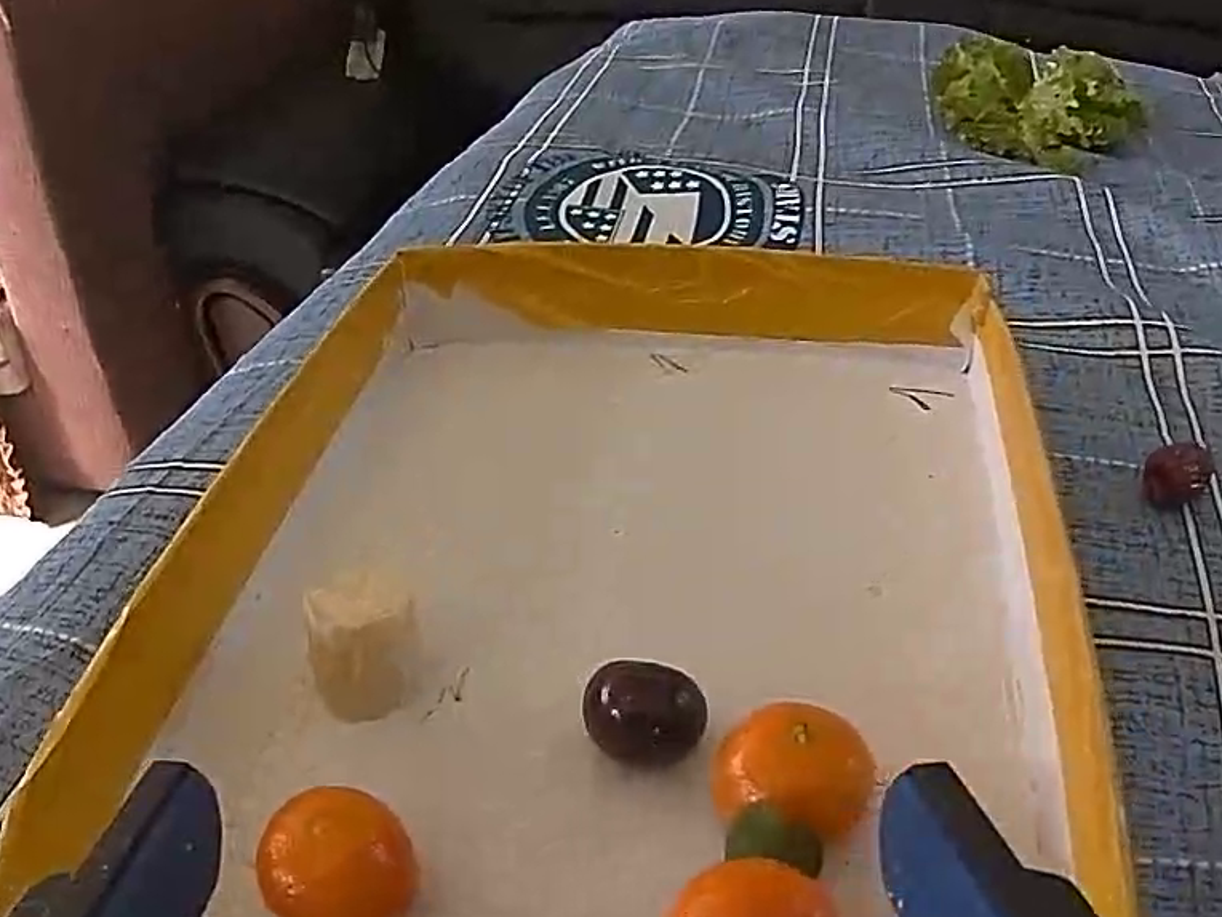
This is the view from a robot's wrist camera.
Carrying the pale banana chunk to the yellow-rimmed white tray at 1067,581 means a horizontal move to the right in the frame.
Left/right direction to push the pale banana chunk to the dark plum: right.
